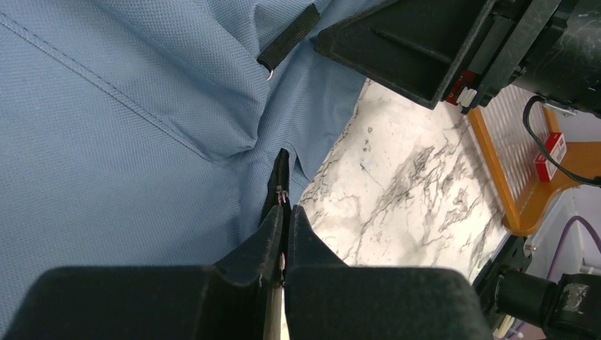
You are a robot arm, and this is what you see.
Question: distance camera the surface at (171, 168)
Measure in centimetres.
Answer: Around 15.8 centimetres.

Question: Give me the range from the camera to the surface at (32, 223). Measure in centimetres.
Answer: The depth is 12.5 centimetres.

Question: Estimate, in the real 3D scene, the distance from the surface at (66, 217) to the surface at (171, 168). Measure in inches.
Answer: About 1.9 inches, straight-line.

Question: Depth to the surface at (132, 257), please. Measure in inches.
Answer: The camera is 5.9 inches from the surface at (132, 257).

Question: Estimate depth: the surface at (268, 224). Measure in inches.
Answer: The camera is 4.5 inches from the surface at (268, 224).

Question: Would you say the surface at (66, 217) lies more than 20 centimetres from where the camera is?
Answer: nope

